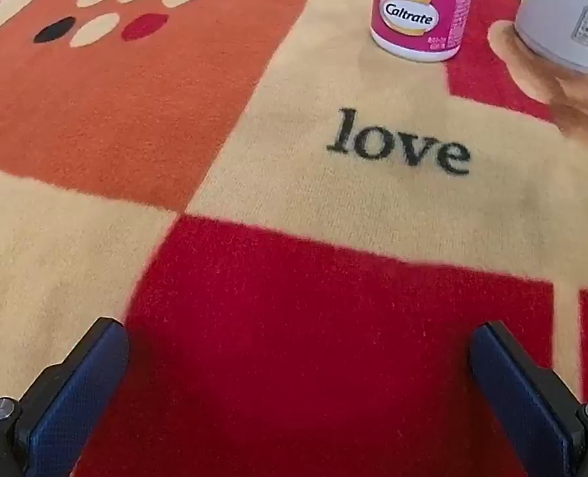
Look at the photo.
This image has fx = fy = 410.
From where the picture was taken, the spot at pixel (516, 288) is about 11 cm away.
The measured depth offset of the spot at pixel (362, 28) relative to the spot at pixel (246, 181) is 5 cm.
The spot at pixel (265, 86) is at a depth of 16 cm.
